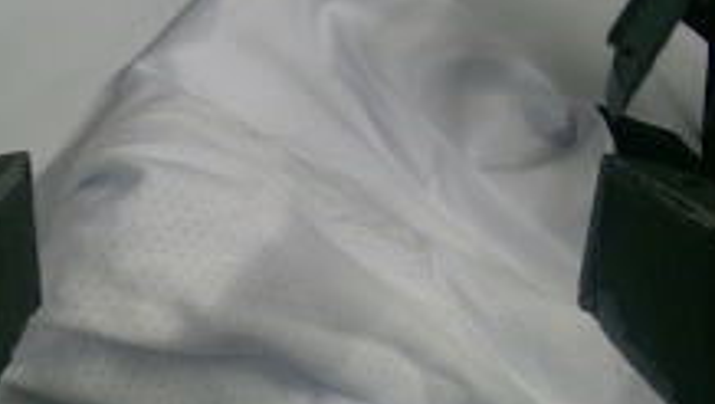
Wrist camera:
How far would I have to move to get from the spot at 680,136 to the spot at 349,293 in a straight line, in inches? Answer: 10.5 in
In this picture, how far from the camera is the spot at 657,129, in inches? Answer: 13.6 in
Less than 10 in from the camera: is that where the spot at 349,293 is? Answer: Yes
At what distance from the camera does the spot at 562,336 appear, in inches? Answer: 7.4 in
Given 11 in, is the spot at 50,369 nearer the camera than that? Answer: Yes
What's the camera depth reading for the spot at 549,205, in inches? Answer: 10.4 in
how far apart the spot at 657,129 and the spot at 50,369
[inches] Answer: 11.7 in
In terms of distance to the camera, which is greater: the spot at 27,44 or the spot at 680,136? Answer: The spot at 680,136
